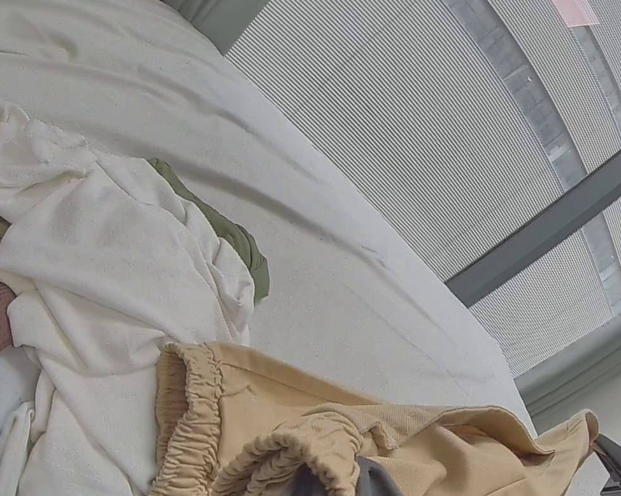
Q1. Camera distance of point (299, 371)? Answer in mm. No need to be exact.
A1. Roughly 241 millimetres from the viewpoint.

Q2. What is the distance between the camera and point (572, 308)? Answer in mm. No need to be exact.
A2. Roughly 1355 millimetres from the viewpoint.

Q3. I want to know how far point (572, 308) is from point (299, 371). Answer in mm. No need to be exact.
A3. About 1749 millimetres apart.

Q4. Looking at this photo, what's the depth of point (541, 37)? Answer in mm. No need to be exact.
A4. About 928 millimetres from the camera.

